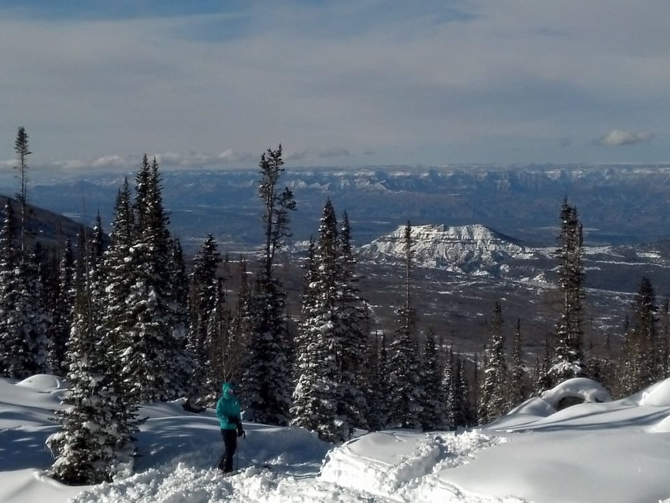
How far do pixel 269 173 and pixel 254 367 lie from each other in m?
10.5

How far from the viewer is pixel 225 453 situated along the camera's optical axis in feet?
56.9

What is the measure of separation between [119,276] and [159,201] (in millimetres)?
5960

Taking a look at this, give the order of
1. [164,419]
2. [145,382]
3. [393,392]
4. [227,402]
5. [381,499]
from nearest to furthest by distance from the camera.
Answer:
[381,499], [227,402], [164,419], [145,382], [393,392]

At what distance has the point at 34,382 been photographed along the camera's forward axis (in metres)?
34.4

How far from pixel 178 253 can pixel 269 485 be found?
150 ft

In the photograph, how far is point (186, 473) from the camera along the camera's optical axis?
678 inches

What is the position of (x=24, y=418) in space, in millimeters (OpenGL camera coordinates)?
(-10139, -5457, -26540)

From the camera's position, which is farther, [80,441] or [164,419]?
[164,419]

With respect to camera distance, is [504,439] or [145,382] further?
[145,382]

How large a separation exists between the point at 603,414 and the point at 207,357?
104ft

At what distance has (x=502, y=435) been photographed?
18823 millimetres

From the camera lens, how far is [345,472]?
52.5ft

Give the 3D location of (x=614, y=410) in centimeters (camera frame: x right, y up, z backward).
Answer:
(892, -506, -2665)

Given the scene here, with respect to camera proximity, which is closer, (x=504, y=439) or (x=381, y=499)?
(x=381, y=499)

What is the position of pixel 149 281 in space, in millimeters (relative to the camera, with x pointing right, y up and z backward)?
(-7733, -1254, -34008)

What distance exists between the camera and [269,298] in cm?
3964

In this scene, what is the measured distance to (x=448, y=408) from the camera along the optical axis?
5610 cm

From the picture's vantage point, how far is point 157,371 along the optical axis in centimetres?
3356

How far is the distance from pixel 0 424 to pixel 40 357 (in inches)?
1032

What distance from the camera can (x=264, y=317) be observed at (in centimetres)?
3863

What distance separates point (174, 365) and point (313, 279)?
24.7 feet

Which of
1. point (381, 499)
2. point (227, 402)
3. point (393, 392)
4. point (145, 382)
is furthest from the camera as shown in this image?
point (393, 392)
